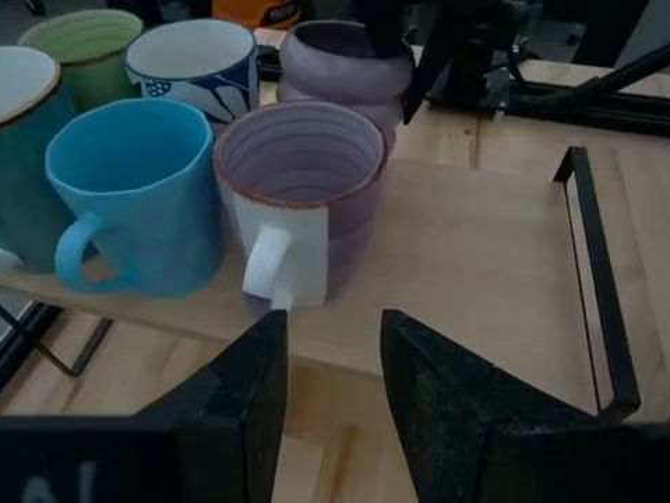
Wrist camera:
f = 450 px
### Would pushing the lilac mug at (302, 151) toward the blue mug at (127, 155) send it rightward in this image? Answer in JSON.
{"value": "no"}

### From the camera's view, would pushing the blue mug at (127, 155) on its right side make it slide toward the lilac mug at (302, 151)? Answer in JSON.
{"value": "no"}

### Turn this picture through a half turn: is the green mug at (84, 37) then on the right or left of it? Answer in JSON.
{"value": "right"}

